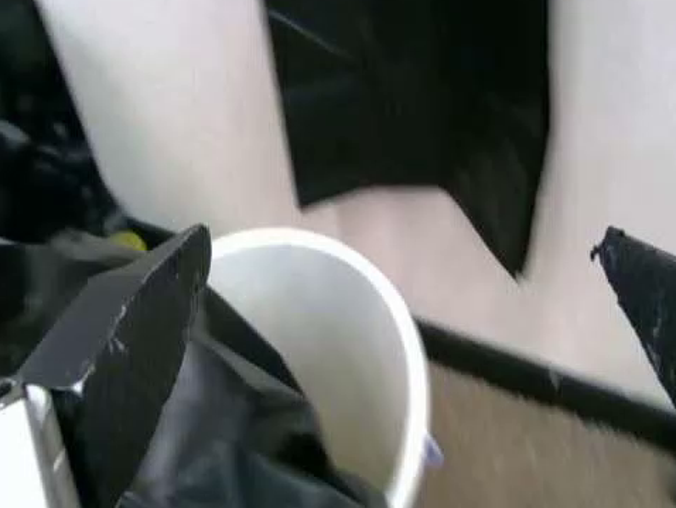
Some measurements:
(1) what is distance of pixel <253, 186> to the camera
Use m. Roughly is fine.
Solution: 0.62 metres
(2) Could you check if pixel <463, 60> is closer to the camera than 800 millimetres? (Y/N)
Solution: Y
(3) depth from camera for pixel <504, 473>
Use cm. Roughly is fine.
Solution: 52 centimetres
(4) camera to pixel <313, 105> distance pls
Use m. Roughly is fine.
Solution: 0.45 metres
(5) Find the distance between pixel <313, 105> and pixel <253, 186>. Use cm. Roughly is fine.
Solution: 19 centimetres
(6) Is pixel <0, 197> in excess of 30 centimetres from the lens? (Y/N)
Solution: Y
